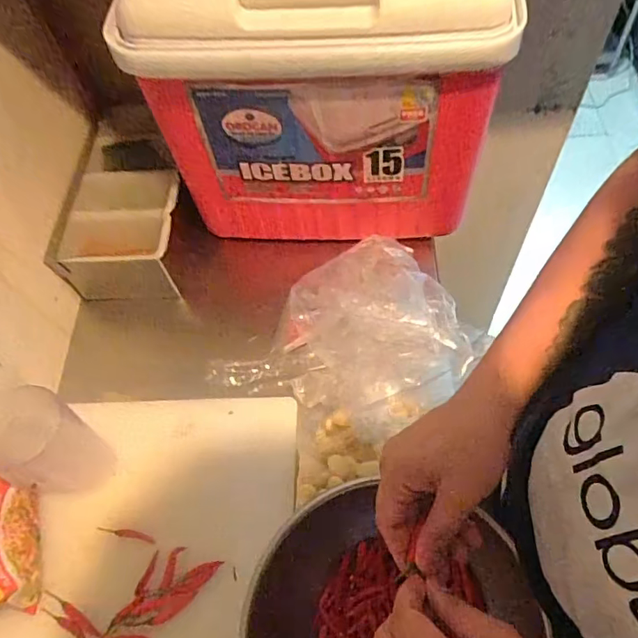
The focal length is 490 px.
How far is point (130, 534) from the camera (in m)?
0.52
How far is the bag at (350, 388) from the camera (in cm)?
55.7
